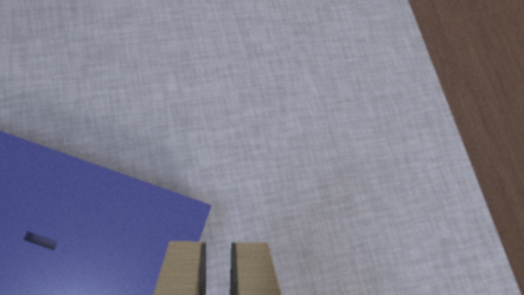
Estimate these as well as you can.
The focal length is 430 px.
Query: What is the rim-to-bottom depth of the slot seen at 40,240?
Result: Around 1.0 centimetres
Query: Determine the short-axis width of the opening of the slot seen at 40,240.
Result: Around 0.5 centimetres
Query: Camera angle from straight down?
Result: Around 21 degrees
